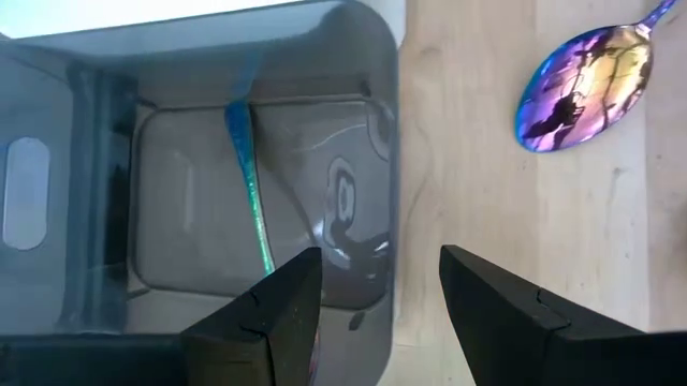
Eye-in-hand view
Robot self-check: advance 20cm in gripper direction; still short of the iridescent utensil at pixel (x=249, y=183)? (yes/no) no
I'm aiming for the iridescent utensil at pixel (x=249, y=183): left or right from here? left
